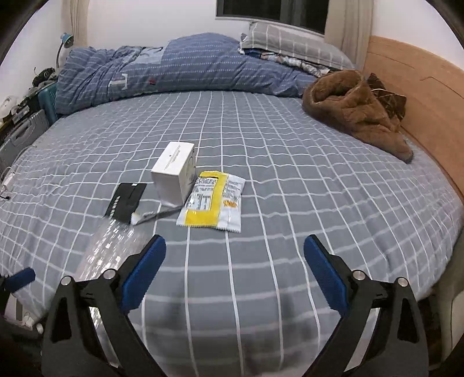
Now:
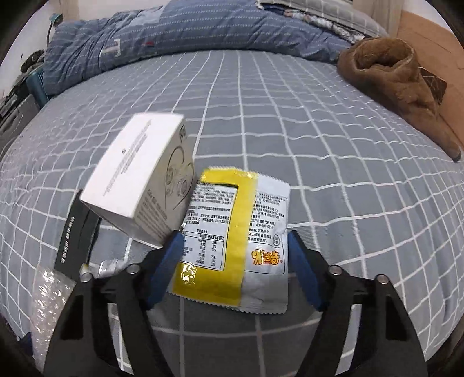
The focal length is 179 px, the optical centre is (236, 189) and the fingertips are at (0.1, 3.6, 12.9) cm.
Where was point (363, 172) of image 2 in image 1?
[295, 172]
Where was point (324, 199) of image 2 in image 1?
[265, 186]
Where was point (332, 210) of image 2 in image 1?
[269, 191]
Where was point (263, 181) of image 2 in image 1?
[230, 177]
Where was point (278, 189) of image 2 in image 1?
[238, 180]
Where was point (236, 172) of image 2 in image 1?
[217, 173]
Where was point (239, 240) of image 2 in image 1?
[218, 197]
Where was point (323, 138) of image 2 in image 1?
[270, 156]
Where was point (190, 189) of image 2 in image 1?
[194, 179]
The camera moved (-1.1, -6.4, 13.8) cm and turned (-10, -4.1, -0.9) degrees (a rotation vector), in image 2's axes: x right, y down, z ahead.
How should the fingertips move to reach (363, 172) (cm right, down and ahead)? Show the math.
Same point in image 1: (295, 172)
Lens distortion: too large to triangulate
Depth by eye ≈ 16.7 cm
Right of the camera ≈ 14.5 cm
Down from the camera ≈ -1.9 cm
From the fingertips = (right, down, depth) - fingertips = (14.5, -1.9, 16.7) - (0.1, 3.6, 12.9) = (14.4, -5.5, 3.8) cm
Would closing now pinch that exact spot? no
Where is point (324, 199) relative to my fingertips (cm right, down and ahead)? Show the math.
Same point in image 1: (265, 186)
Lens distortion: too large to triangulate
Depth by eye ≈ 14.6 cm
Right of the camera ≈ 7.8 cm
Down from the camera ≈ 0.9 cm
From the fingertips = (right, down, depth) - fingertips = (7.8, 0.9, 14.6) - (0.1, 3.6, 12.9) = (7.7, -2.7, 1.7) cm
Would closing now pinch that exact spot? no
